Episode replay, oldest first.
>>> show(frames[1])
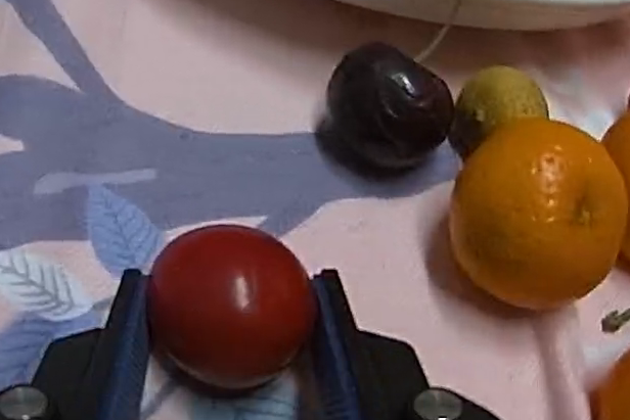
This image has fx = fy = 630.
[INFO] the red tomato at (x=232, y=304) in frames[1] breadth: 1.2 inches
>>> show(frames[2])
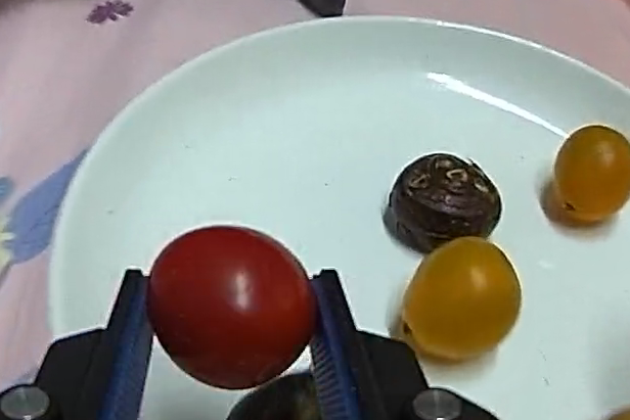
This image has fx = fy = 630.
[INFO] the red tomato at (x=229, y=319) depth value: 4.0 inches
